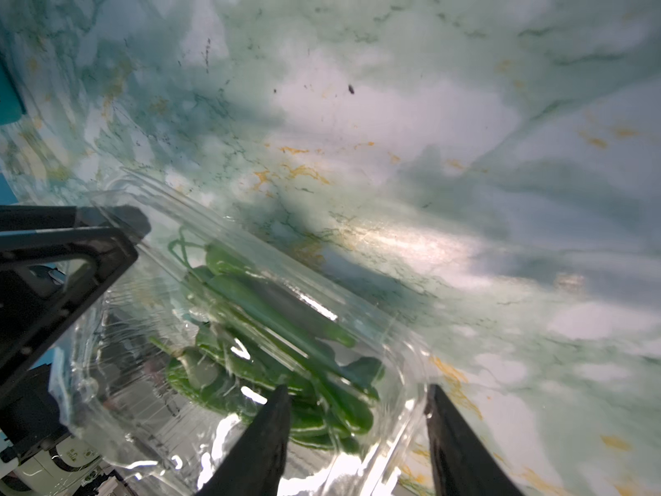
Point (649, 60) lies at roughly 3 inches from the camera.
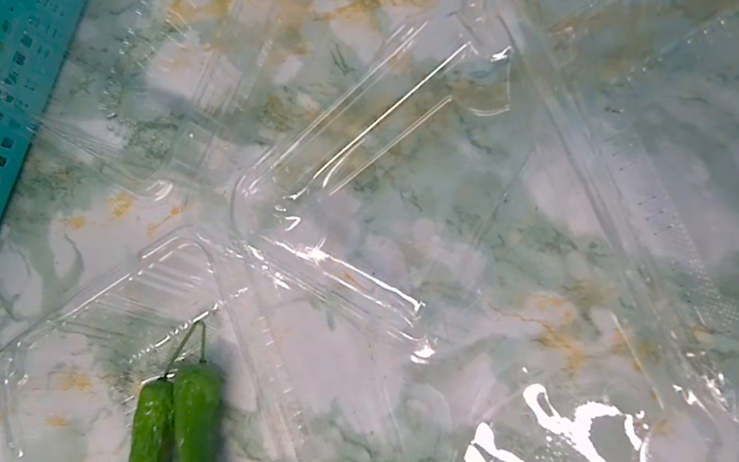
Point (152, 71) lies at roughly 14 inches from the camera.
